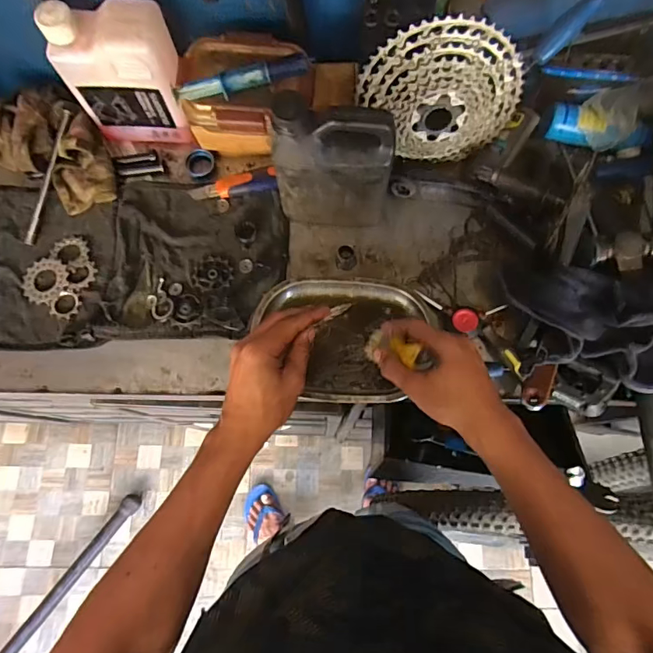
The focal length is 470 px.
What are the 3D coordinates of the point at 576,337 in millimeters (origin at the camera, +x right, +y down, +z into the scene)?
(285, 12, 525)

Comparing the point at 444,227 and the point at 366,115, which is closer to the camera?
the point at 366,115

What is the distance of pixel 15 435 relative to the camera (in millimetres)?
1371

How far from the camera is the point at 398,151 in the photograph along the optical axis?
0.597m

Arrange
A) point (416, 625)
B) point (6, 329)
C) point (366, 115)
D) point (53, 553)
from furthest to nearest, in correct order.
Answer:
point (53, 553) > point (6, 329) > point (366, 115) > point (416, 625)

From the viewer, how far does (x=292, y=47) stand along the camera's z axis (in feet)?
1.740

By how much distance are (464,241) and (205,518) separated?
45.5cm

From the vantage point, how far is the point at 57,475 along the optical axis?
1.351 m

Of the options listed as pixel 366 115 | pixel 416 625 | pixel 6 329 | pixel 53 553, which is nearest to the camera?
pixel 416 625

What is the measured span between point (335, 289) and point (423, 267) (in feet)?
0.404

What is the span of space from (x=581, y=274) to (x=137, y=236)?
55.4 centimetres

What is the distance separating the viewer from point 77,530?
4.253ft

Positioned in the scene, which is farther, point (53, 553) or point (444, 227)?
point (53, 553)

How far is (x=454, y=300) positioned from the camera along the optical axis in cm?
60.0

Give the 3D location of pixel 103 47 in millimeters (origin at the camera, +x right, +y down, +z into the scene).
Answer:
(-232, -291, 501)

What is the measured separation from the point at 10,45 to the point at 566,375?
2.614 feet

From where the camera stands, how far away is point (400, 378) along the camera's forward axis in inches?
18.53

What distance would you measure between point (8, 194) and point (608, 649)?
81.8cm

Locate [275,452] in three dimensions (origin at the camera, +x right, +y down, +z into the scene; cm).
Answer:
(-14.6, 36.2, 134.6)

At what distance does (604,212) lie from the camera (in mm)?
642

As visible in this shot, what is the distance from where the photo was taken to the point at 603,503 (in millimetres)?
631

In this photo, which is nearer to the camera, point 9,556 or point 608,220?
point 608,220

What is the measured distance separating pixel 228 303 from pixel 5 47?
411 mm
